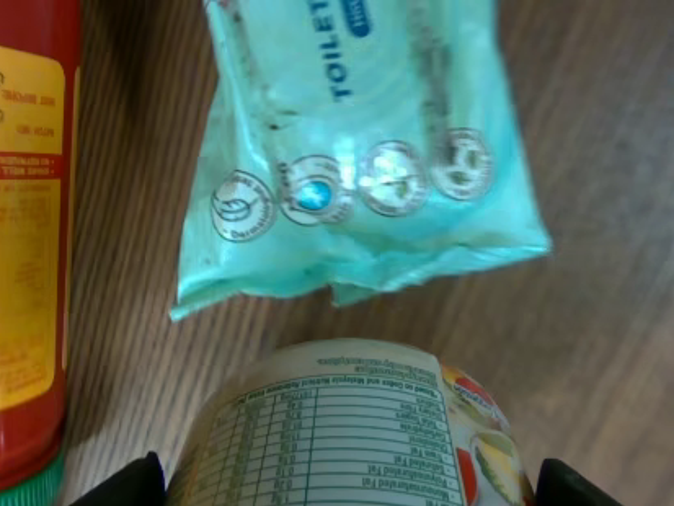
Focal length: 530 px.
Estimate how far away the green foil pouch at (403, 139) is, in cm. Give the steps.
Actual span ≈ 6.8 cm
Edge pixels: (199, 159), (518, 129)
Span in pixels = sqrt((518 - 199)^2 + (159 - 129)^2) = 320 px
Depth = focal length * actual span / span in pixels = 530 * 6.8 / 320 = 11.3 cm
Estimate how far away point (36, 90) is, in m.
0.10
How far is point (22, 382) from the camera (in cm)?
11.6
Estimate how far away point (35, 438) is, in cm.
12.4
